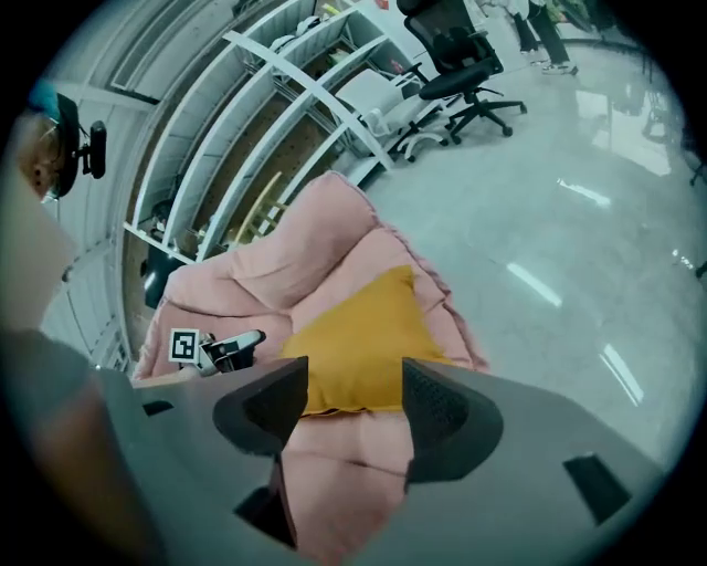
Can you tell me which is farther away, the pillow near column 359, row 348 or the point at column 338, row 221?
point at column 338, row 221
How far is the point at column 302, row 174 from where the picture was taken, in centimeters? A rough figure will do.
125
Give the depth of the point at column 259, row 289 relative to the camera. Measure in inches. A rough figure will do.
16
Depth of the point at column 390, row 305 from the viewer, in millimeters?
193
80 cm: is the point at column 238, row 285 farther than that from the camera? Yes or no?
No.
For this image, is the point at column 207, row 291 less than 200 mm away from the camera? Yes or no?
No.
